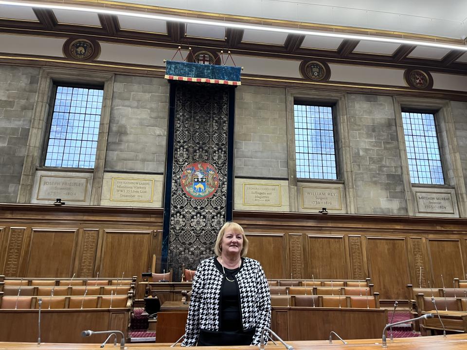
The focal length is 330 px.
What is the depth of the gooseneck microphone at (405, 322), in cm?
228.5
